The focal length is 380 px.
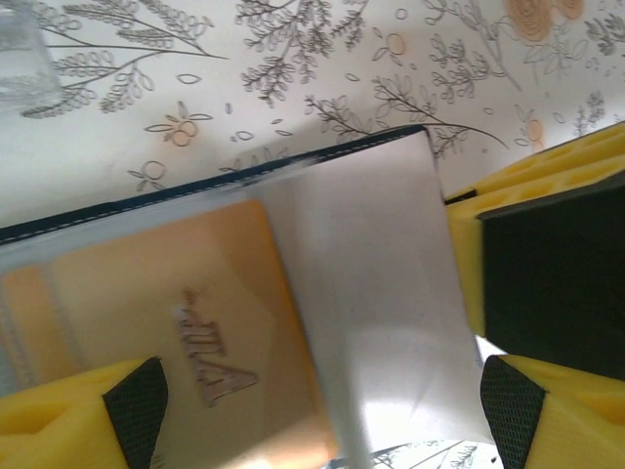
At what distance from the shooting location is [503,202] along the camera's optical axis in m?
0.100

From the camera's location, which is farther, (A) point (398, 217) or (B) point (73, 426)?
(A) point (398, 217)

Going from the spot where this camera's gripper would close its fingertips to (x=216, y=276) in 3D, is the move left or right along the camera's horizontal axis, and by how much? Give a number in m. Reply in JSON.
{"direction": "left", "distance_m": 0.030}

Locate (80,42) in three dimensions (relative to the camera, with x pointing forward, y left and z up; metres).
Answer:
(0.104, 0.065, 0.053)

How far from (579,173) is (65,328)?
13.3 centimetres

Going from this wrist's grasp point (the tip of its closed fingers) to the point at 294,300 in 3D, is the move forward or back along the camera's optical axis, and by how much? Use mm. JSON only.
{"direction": "forward", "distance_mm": 23}

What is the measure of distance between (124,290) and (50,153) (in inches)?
1.64

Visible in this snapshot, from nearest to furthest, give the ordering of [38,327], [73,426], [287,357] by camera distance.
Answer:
[73,426]
[38,327]
[287,357]

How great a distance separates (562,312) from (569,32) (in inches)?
8.03

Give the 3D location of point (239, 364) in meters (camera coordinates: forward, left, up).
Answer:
(0.108, 0.022, -0.037)

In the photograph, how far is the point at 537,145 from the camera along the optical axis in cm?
19.7

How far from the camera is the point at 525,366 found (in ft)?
0.265

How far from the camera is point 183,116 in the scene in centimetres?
11.6

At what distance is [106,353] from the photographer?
97 mm

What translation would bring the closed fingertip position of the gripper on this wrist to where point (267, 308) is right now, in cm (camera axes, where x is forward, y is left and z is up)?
(1.8, 1.6, 1.3)

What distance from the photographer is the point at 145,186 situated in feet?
0.363

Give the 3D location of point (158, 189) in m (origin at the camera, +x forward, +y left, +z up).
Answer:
(0.112, 0.047, 0.014)

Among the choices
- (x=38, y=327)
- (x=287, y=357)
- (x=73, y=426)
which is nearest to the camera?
(x=73, y=426)

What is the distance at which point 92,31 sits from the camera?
10.5 cm

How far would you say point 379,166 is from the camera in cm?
10.8

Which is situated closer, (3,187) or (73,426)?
(73,426)

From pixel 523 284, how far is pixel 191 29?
11.9 centimetres

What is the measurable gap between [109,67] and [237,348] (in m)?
0.087

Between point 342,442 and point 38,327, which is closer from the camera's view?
point 38,327

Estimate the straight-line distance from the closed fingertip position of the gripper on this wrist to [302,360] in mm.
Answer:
24

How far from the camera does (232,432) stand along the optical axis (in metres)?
0.107
